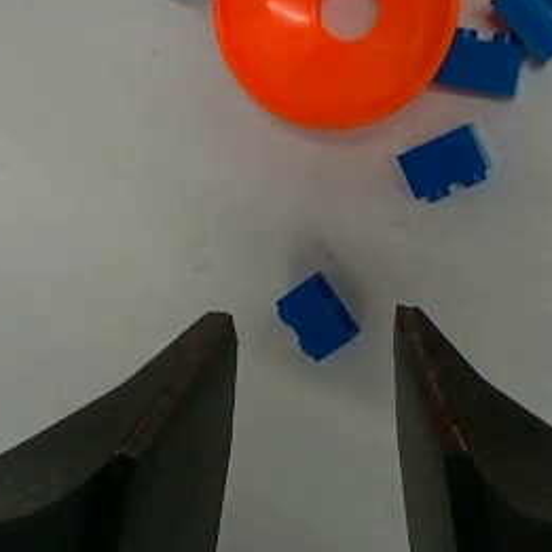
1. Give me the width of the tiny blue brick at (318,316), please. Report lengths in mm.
About 12 mm.
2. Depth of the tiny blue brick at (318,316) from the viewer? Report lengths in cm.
I'd say 17.7 cm.
